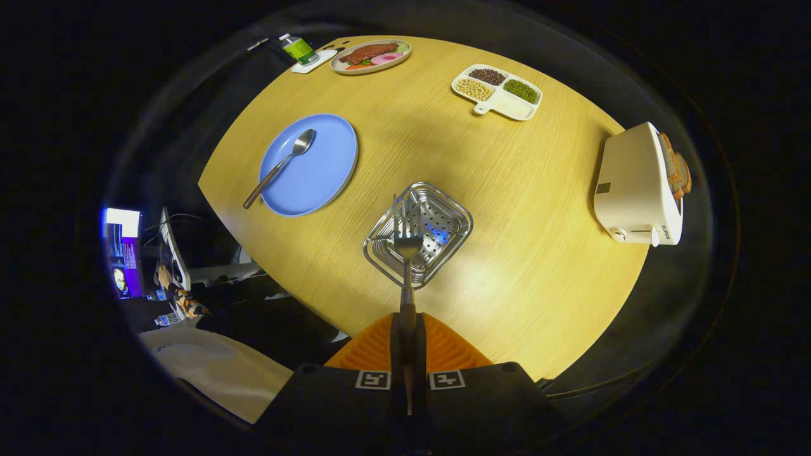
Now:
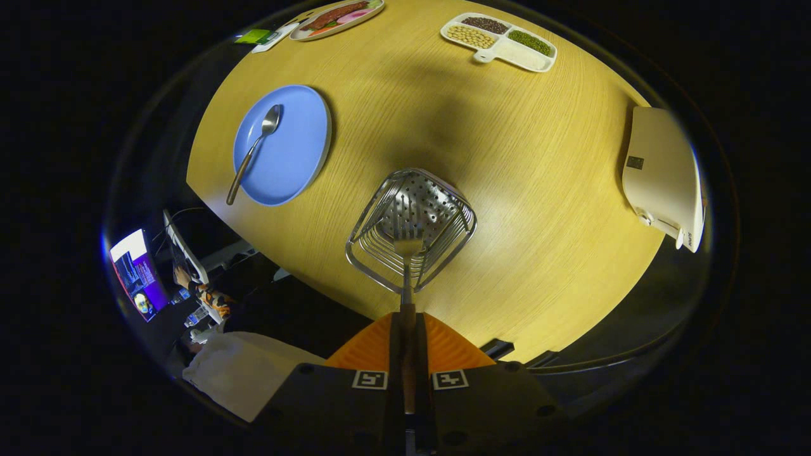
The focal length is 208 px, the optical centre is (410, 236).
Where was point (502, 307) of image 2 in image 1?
[492, 331]
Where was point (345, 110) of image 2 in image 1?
[369, 145]
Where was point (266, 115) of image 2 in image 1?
[299, 136]
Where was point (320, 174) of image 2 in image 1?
[339, 196]
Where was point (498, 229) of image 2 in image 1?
[487, 253]
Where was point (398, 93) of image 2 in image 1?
[413, 136]
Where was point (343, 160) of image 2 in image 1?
[361, 188]
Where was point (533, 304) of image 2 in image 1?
[523, 327]
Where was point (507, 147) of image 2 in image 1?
[495, 184]
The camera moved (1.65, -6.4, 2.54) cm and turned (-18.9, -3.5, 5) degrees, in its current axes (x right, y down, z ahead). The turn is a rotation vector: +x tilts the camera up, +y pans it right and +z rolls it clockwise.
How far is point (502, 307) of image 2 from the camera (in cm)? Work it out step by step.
In image 1: (492, 331)
Lens distortion: too large to triangulate
Depth by eye ≈ 27.9 cm
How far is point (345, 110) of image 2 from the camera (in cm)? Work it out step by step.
In image 1: (369, 145)
Lens distortion: too large to triangulate
Depth by eye ≈ 21.5 cm
